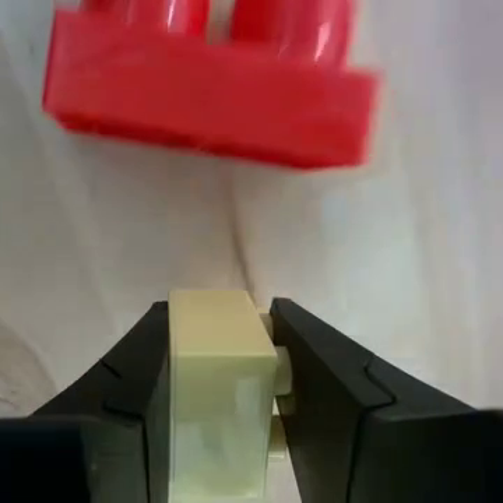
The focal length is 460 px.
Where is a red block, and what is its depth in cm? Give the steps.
Position in the image: (211, 81)
Endpoints: (45, 84), (377, 84)
Size in pixels = 377 - 45 = 332 px
Actual size ≈ 6.1 cm
Depth = focal length * actual size / size in pixels = 460 * 6.1 / 332 = 8.5 cm
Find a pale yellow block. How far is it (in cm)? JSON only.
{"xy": [215, 386], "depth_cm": 8.0}
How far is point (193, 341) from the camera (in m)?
0.08
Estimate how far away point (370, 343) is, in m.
0.13
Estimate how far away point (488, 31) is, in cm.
11.4
